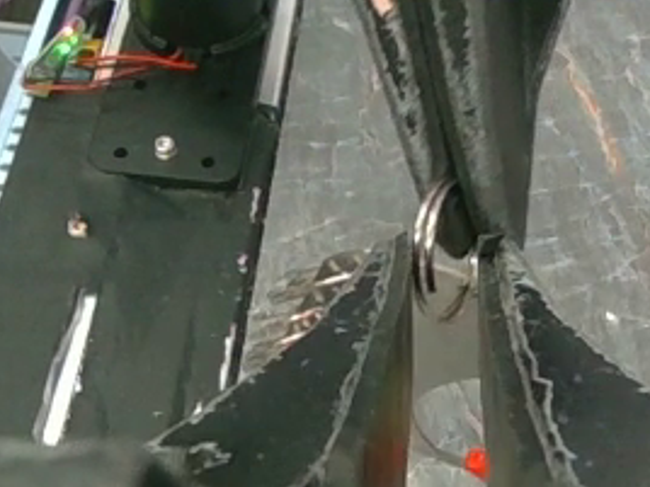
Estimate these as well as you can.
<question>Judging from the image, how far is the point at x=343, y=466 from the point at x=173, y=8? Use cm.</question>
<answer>44.1cm.</answer>
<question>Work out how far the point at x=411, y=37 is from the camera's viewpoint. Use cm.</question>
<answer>14.8cm.</answer>
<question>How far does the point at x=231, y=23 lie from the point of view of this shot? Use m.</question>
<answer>0.507m.</answer>
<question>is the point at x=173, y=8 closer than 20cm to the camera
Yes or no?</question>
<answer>No.</answer>
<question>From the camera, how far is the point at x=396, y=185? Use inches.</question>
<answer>19.7in.</answer>
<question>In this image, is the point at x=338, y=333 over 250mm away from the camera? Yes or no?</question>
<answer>No.</answer>
